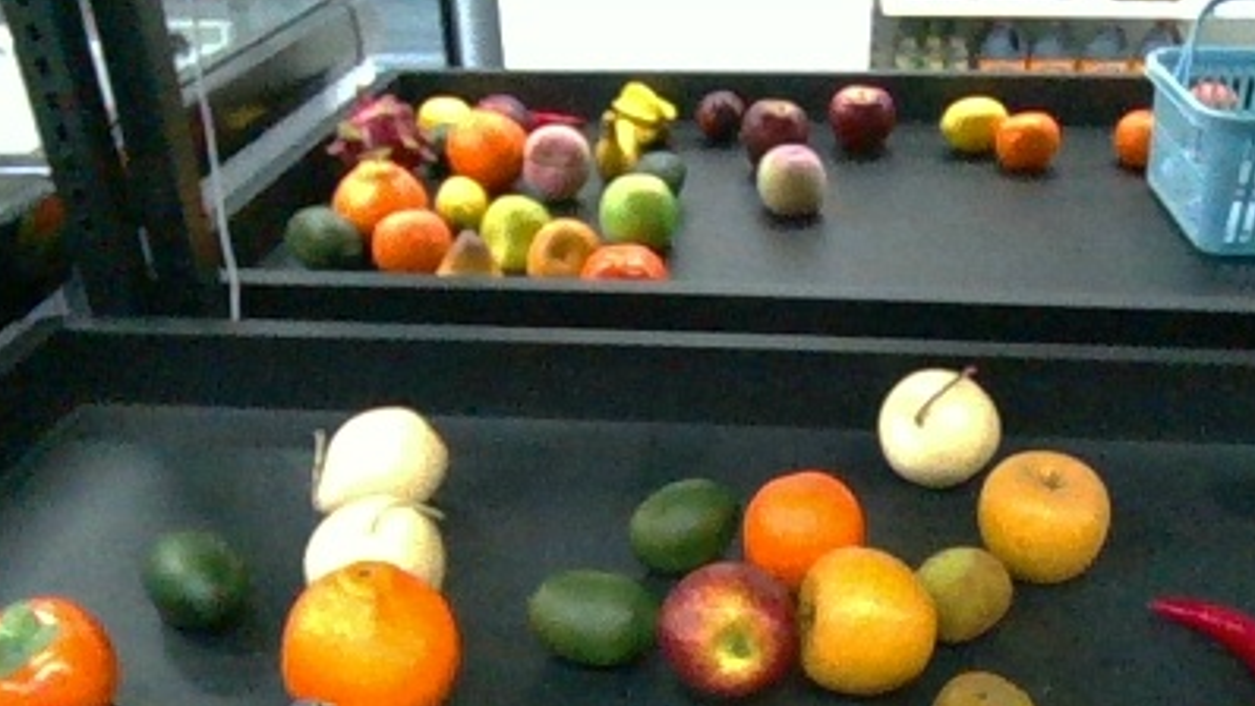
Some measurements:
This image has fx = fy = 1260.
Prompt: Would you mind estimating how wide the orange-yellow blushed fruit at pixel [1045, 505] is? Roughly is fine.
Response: approximately 9 centimeters

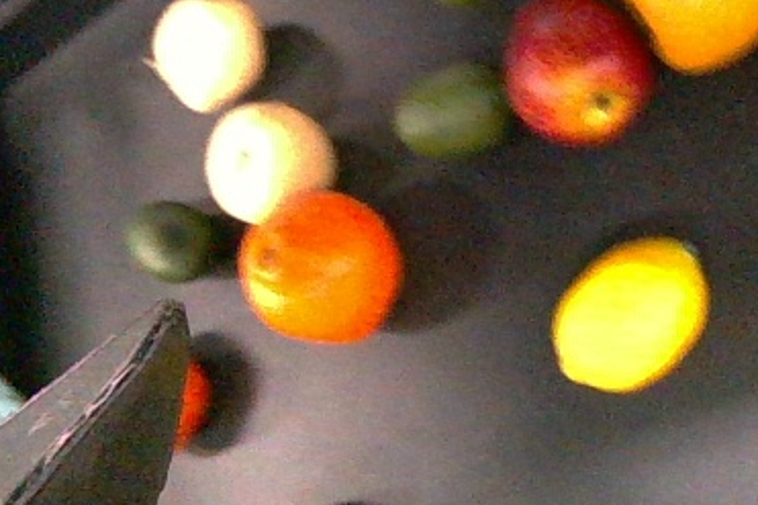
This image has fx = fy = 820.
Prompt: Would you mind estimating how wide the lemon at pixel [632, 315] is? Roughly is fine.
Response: approximately 6 centimeters

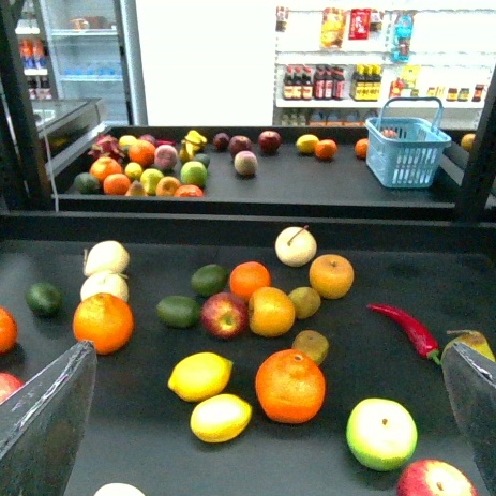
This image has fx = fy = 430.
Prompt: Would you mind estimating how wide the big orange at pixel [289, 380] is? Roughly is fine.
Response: approximately 10 centimeters

